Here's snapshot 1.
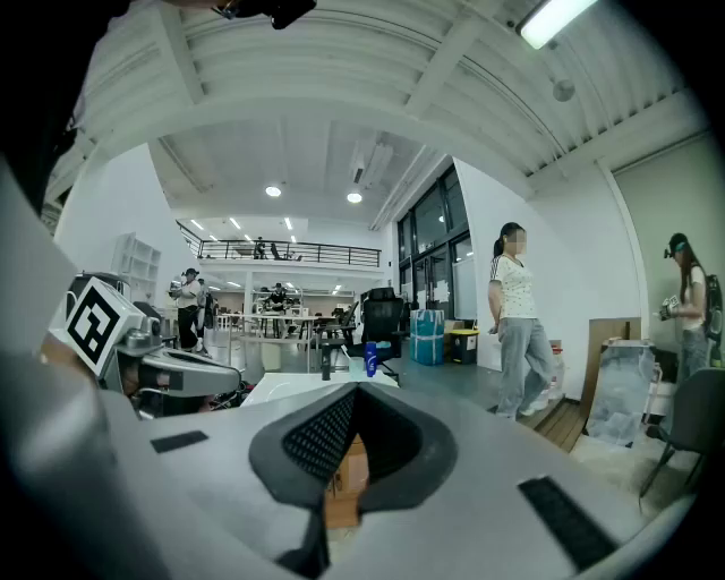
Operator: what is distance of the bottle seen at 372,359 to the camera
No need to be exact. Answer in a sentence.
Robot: It's 3 feet away.
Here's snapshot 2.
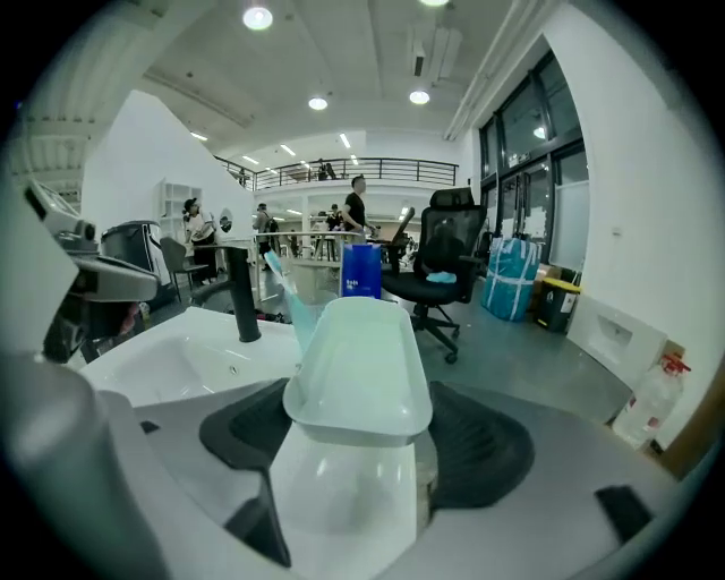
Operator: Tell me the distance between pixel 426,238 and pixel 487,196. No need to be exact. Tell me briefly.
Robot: Somewhere around 14 feet.
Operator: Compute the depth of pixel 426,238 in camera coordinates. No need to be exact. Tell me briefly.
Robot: 4 feet from the camera.
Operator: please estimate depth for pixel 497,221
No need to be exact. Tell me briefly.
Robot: 10 feet.
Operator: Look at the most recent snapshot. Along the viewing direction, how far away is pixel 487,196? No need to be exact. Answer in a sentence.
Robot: The camera is 12 feet from pixel 487,196.
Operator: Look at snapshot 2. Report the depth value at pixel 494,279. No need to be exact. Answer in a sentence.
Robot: Pixel 494,279 sits about 6 feet away.
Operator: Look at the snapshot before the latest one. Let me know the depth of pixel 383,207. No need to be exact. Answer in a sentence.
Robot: That's 18 feet.
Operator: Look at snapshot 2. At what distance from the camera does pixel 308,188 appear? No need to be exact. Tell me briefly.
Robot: Roughly 15 feet.
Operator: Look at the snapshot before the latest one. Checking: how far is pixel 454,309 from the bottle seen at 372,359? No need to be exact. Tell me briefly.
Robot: 11 feet
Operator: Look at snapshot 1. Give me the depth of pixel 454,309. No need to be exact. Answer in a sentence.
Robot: That's 11 feet.
